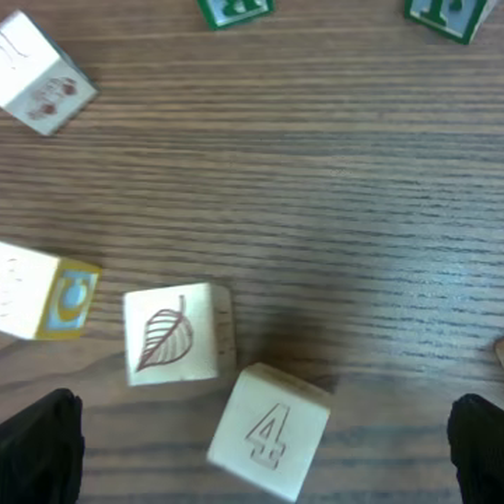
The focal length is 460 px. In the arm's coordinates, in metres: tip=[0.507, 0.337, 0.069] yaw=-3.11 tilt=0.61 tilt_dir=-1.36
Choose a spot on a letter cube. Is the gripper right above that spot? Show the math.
Letter cube: pixel (31, 287)
Where the gripper would land: (294, 389)
Offset right in the picture ~ -0.090 m
Offset up in the picture ~ 0.031 m
Picture right, in the arm's axes = (cos(yaw), sin(yaw)) = (cos(-3.11), sin(-3.11)) = (-1.000, -0.032)
Picture up, in the arm's axes = (-sin(yaw), cos(yaw)) = (0.032, -1.000)
Move = offset right * picture right + offset up * picture up = -0.090 * (-1.000, -0.032) + 0.031 * (0.032, -1.000) = (0.091, -0.028) m
Goal = tip + move = (0.507, 0.337) + (0.091, -0.028) = (0.598, 0.309) m
Length of the move = sqrt(0.091**2 + (-0.028)**2) = 0.095 m
Lined up (within 0.02 m)? 0.095 >= 0.02, so no
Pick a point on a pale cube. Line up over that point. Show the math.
Pale cube: pixel (179, 319)
Where the gripper would land: (294, 389)
Offset right in the picture ~ -0.036 m
Offset up in the picture ~ 0.021 m
Picture right, in the arm's axes = (cos(yaw), sin(yaw)) = (cos(-3.11), sin(-3.11)) = (-1.000, -0.032)
Picture up, in the arm's axes = (-sin(yaw), cos(yaw)) = (0.032, -1.000)
Move = offset right * picture right + offset up * picture up = -0.036 * (-1.000, -0.032) + 0.021 * (0.032, -1.000) = (0.037, -0.020) m
Goal = tip + move = (0.507, 0.337) + (0.037, -0.020) = (0.544, 0.317) m
Length of the move = sqrt(0.037**2 + (-0.020)**2) = 0.042 m
Lined up already (within 0.02 m)? 0.042 >= 0.02, so no
